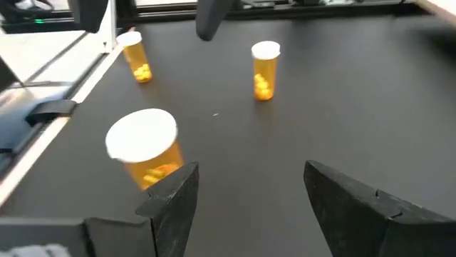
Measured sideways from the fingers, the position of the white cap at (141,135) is 7.1 cm left.
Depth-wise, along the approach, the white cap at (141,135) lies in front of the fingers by 5.1 cm.
